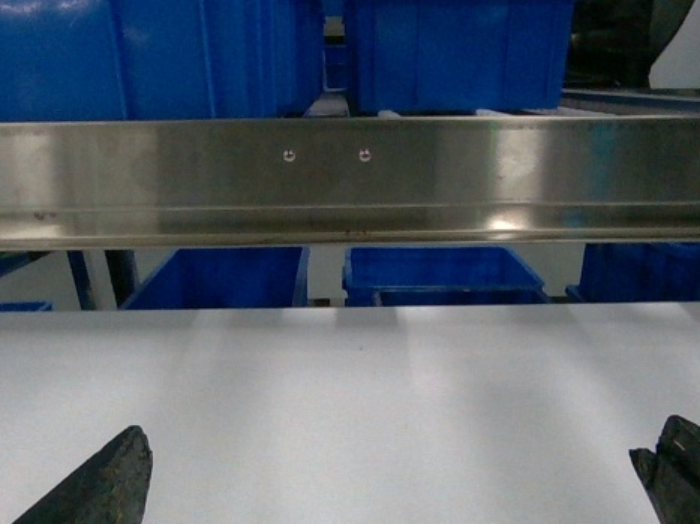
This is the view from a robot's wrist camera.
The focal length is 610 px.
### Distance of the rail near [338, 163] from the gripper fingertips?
~38.7 centimetres.

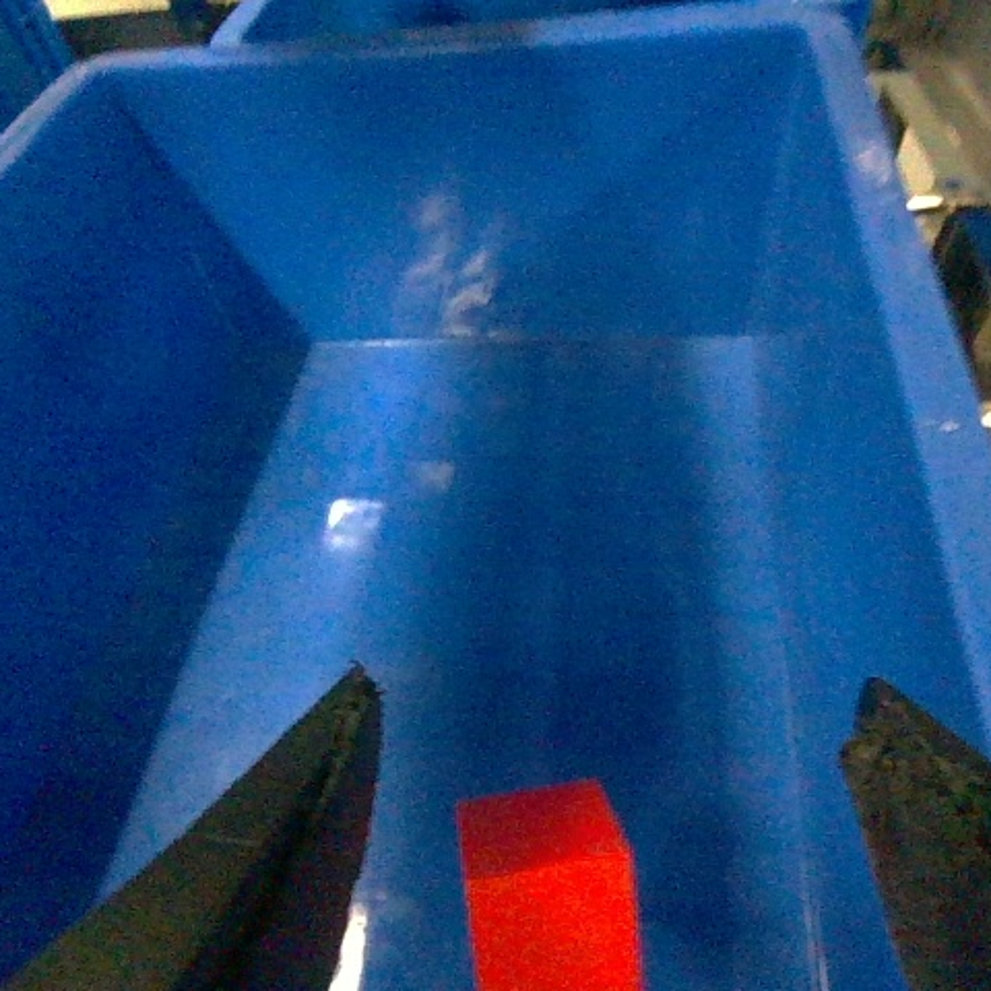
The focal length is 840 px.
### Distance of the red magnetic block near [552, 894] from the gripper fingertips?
~8.9 centimetres.

